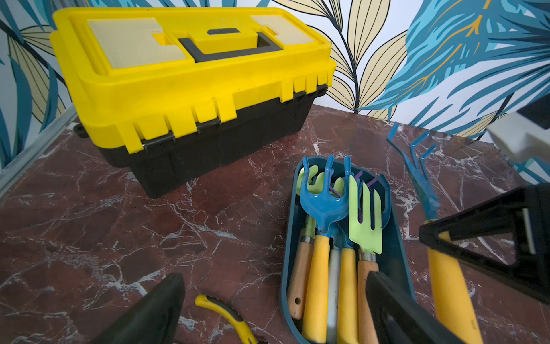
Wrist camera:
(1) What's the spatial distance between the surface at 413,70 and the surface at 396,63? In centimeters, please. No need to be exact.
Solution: roughly 5 centimeters
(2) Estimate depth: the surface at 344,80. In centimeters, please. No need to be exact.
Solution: Its depth is about 49 centimeters.
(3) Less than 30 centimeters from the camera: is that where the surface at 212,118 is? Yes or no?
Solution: yes
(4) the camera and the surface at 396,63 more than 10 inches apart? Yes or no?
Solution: yes
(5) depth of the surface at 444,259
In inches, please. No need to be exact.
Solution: 7 inches from the camera.
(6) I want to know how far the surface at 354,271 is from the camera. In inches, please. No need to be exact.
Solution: The surface at 354,271 sits about 10 inches away.
